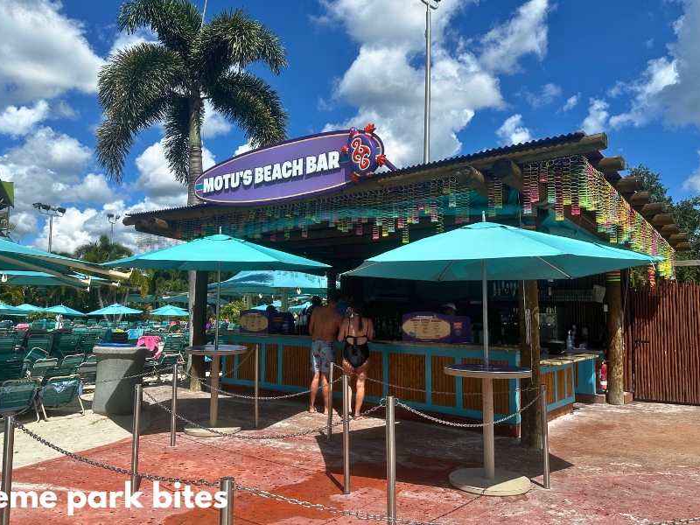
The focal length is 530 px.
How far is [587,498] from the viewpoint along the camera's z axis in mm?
4534

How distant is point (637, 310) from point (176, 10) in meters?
15.0

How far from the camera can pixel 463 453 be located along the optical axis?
240 inches

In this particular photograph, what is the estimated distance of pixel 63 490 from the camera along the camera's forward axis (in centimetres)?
458

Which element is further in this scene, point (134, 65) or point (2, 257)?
point (134, 65)

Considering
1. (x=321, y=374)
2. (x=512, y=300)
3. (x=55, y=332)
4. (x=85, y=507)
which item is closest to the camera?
(x=85, y=507)

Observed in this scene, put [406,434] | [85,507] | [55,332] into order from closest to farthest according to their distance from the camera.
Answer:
1. [85,507]
2. [406,434]
3. [55,332]

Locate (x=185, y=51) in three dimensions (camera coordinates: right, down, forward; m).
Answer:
(-5.16, -6.61, 16.63)

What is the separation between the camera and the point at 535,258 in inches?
210

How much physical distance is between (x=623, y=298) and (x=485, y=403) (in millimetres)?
6086

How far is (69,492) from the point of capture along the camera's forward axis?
4543mm

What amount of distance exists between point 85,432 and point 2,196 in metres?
58.0

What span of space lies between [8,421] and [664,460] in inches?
243

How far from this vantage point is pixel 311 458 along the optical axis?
5705 millimetres

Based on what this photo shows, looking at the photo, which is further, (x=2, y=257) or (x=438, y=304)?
(x=438, y=304)

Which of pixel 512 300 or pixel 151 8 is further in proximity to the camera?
pixel 151 8

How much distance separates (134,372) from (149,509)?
4.50 meters

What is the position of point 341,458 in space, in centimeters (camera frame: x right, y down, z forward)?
(-9, 210, 573)

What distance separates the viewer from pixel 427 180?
6875mm

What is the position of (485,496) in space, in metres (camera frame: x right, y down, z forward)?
(1.16, 2.01, 4.61)

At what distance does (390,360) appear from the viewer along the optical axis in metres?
8.22

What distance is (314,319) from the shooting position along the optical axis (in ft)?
26.9

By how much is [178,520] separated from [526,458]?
3.77m
